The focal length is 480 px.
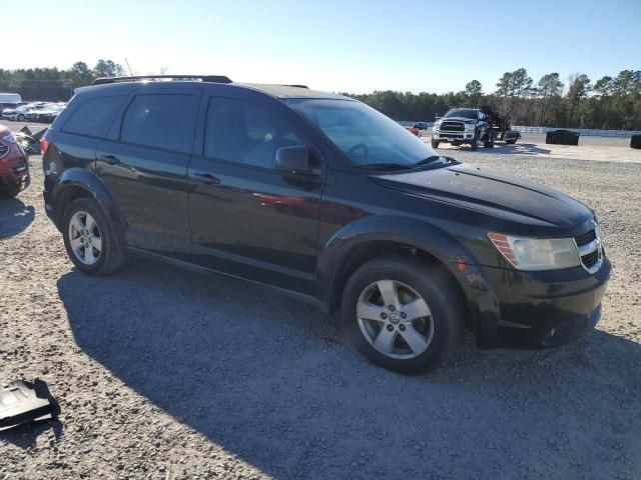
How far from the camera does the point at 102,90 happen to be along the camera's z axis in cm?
471

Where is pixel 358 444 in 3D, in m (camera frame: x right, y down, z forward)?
(0.20, 1.07, 2.54)

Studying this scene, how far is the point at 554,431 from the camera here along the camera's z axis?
2689mm

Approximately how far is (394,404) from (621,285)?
3.27 meters

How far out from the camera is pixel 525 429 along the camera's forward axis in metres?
2.71

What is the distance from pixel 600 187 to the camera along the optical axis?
36.8 ft

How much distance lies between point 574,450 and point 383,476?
1.05 m

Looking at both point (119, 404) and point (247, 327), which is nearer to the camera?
point (119, 404)

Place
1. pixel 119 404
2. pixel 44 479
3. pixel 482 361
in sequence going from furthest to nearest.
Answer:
pixel 482 361 > pixel 119 404 > pixel 44 479

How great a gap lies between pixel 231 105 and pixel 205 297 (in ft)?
5.61

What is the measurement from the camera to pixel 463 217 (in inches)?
114

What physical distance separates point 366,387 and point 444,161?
2119mm

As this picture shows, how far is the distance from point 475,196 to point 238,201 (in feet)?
5.53

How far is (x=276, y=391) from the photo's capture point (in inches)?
117

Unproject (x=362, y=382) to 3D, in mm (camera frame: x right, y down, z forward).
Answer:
(267, 916, 3109)

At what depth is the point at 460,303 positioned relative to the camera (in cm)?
300

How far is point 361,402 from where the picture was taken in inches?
114

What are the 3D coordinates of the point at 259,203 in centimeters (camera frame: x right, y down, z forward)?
(-44, -27, 353)

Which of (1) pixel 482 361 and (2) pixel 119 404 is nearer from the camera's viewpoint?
(2) pixel 119 404

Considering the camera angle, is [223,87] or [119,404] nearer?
[119,404]

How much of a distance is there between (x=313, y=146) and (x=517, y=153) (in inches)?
834

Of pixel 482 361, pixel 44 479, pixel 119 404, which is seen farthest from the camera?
pixel 482 361

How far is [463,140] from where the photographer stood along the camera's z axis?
22.5 meters
